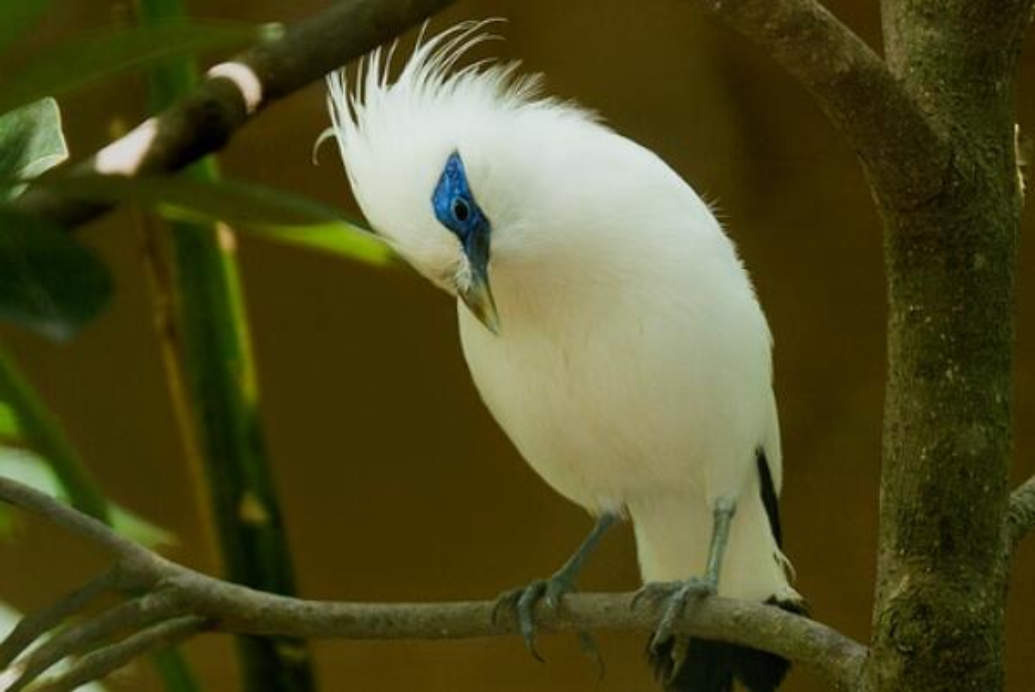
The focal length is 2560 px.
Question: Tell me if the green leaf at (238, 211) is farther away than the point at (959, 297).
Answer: Nope

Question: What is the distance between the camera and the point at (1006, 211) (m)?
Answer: Depth: 1.095 meters.

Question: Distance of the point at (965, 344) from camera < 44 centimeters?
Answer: Nope

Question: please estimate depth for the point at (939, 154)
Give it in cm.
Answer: The point at (939, 154) sits about 106.1 centimeters away.

